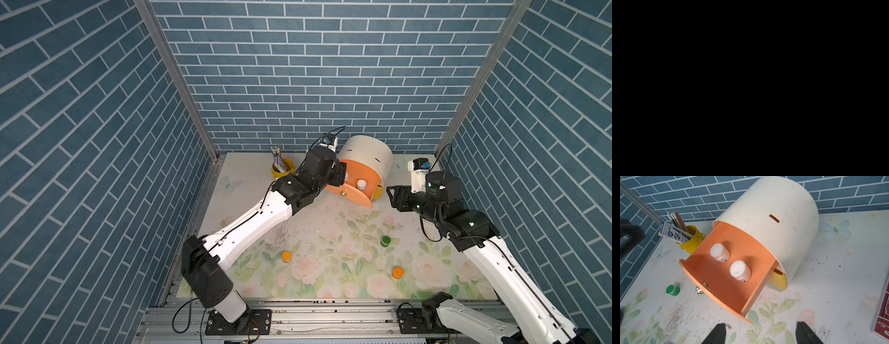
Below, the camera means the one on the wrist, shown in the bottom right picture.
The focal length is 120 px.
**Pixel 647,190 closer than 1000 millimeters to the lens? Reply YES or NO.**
YES

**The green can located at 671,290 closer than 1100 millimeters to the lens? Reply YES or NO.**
YES

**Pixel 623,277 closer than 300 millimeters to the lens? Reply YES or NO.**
NO

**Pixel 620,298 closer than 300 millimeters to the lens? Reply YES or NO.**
NO

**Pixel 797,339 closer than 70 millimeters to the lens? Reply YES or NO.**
NO

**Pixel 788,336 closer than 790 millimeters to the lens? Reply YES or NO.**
YES

